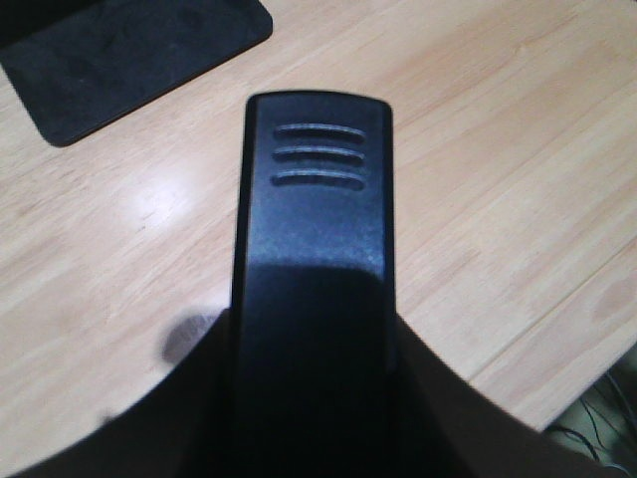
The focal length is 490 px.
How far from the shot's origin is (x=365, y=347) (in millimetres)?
85

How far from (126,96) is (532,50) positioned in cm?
28.0

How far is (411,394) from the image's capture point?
3.06 inches

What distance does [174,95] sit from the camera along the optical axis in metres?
0.33

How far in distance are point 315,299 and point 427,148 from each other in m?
0.25

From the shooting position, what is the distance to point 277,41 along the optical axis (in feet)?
1.13

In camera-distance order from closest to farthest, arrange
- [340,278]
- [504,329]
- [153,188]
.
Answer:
[340,278]
[504,329]
[153,188]

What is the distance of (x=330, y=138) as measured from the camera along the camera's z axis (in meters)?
0.10

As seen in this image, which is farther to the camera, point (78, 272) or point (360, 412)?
point (78, 272)

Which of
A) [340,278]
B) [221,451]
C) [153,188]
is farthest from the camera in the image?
[153,188]

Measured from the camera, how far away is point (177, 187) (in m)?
0.30

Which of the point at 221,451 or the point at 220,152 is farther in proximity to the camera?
the point at 220,152

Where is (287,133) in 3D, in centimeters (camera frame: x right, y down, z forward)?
(-0.4, -1.7, 10.0)

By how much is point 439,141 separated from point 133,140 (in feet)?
0.65

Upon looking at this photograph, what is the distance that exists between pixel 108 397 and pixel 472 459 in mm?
242

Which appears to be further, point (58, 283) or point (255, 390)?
point (58, 283)

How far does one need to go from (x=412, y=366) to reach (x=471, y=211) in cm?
23.3

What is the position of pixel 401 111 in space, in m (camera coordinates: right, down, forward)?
(0.064, -0.072, 0.327)

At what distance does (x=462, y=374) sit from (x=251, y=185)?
21.5cm

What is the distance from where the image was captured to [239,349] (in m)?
0.08

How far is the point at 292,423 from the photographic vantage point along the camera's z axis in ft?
0.24

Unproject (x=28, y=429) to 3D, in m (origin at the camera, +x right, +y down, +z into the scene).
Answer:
(-0.142, 0.108, 0.252)

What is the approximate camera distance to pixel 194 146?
31.4cm
